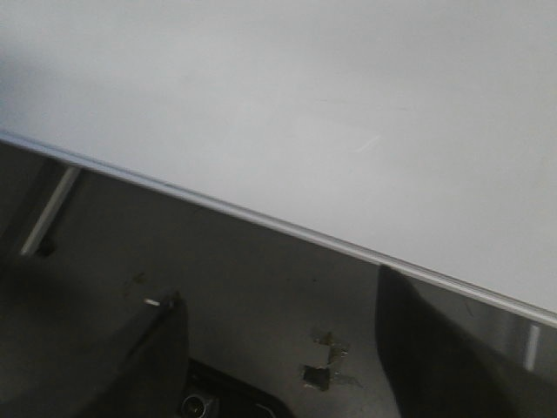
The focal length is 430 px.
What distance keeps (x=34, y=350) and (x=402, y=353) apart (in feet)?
4.018

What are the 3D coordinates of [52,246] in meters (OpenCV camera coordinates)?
(-0.612, 0.131, 1.185)

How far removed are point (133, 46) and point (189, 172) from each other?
13.9cm

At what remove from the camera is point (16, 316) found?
44.15 inches

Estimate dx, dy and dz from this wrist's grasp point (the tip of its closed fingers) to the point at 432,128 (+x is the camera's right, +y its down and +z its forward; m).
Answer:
(0.123, -0.089, 0.229)

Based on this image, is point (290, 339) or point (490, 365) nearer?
point (490, 365)

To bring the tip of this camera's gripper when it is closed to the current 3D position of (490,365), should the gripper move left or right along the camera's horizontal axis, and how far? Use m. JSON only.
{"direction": "right", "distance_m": 0.034}

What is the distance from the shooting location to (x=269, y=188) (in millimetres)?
445

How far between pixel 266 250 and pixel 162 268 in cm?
28.5

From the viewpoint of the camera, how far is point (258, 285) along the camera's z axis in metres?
1.111

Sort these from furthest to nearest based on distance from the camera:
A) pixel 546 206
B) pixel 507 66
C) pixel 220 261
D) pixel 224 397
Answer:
1. pixel 220 261
2. pixel 224 397
3. pixel 546 206
4. pixel 507 66

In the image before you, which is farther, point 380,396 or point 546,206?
point 380,396

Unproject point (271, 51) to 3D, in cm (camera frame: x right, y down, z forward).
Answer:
(-0.4, -12.3, 35.8)

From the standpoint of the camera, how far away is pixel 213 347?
106.9 centimetres

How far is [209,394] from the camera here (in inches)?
35.38

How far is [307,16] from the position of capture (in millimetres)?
332

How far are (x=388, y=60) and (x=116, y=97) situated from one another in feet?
0.918

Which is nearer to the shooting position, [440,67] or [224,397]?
[440,67]

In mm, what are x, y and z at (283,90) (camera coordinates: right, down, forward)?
(6, -95, 374)

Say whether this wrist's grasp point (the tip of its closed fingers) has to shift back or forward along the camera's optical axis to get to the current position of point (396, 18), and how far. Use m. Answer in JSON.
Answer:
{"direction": "forward", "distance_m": 0.194}

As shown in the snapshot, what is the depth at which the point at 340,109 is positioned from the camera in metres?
0.365

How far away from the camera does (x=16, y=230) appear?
1.185 metres

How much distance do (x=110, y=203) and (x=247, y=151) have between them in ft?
2.986

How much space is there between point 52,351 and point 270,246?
1.981 ft

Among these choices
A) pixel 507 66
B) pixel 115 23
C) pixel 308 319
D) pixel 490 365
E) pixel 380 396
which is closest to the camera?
pixel 490 365

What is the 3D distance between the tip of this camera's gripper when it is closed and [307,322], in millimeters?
987

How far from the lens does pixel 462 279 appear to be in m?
0.421
